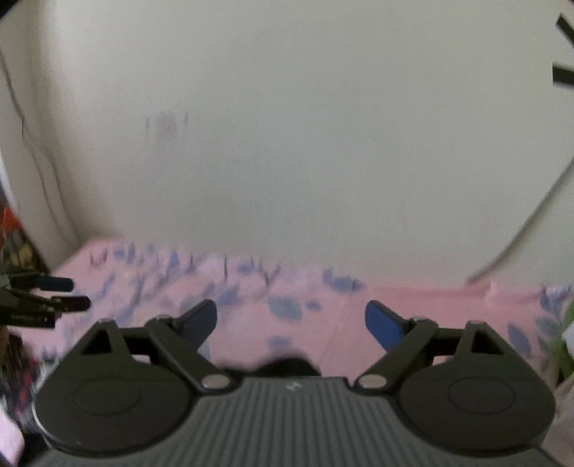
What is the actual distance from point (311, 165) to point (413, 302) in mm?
173

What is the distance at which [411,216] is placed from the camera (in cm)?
22.3

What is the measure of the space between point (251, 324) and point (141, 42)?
1.182 ft

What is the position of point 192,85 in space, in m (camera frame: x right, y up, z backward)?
(-0.107, 0.161, -0.228)

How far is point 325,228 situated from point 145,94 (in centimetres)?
27.3

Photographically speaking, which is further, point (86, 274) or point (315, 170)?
point (86, 274)

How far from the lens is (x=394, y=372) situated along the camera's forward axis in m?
0.060

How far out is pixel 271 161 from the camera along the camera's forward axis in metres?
0.248

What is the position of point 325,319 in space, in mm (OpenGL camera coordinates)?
(30, -81, -270)

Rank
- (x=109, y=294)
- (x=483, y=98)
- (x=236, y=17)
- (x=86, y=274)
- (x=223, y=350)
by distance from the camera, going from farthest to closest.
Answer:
(x=86, y=274) > (x=109, y=294) > (x=223, y=350) > (x=236, y=17) > (x=483, y=98)

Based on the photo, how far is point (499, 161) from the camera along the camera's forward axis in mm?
160

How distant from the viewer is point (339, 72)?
6.94 inches

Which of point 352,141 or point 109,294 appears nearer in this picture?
point 352,141

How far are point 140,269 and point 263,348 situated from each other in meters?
0.282

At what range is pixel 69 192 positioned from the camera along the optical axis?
0.485 metres

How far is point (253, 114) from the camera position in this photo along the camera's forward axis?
225mm

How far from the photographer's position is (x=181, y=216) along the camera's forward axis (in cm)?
35.0

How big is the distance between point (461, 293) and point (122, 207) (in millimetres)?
528

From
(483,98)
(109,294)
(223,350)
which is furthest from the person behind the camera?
(109,294)

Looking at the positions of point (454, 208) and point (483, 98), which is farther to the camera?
point (454, 208)

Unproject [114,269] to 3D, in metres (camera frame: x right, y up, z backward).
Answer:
(-0.334, -0.052, -0.408)

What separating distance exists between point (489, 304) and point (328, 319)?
177 millimetres

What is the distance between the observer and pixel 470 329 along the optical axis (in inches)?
3.01
